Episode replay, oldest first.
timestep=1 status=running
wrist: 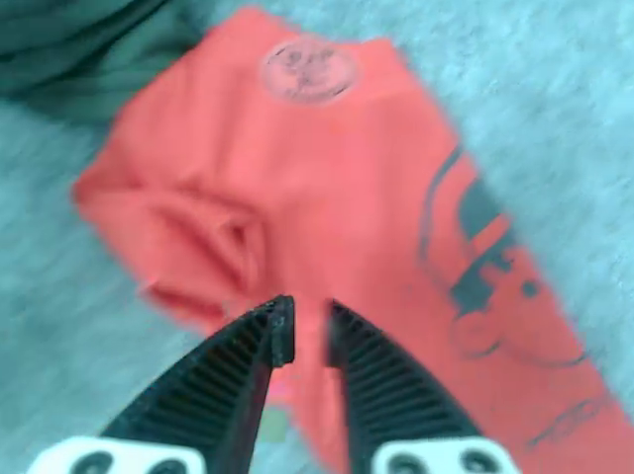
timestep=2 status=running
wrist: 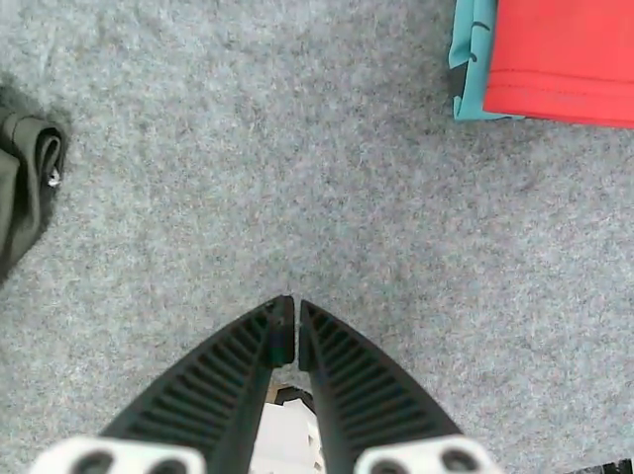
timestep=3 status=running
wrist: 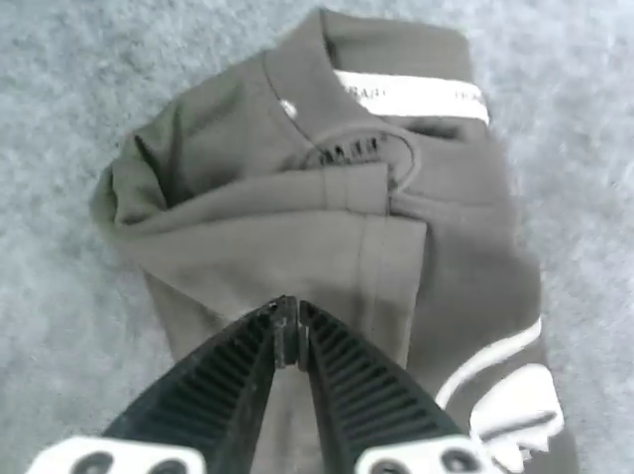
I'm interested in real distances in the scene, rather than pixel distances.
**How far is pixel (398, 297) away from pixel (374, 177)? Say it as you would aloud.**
Four centimetres

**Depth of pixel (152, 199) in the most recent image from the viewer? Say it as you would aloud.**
Thirteen centimetres

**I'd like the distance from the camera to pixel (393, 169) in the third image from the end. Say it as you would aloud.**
Twenty centimetres

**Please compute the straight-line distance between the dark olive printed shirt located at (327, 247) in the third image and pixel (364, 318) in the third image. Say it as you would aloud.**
Three centimetres

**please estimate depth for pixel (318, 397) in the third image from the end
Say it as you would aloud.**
Twenty-two centimetres

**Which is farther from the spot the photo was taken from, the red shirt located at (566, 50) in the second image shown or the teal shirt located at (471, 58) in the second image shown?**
The teal shirt

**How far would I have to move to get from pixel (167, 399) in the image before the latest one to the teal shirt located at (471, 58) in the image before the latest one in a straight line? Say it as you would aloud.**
Nineteen centimetres

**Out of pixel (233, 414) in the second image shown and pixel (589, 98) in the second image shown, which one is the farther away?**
Pixel (589, 98) in the second image shown

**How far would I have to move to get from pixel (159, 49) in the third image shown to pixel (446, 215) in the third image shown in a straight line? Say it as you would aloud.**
Ten centimetres

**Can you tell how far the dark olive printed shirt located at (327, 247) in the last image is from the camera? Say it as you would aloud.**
Fourteen centimetres

